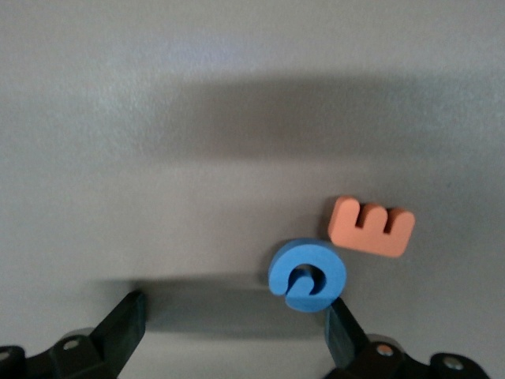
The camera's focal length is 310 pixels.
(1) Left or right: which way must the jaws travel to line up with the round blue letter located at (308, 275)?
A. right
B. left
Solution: A. right
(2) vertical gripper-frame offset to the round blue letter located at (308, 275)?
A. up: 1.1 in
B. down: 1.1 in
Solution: A. up: 1.1 in
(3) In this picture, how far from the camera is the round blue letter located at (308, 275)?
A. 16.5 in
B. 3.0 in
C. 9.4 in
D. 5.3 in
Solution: D. 5.3 in
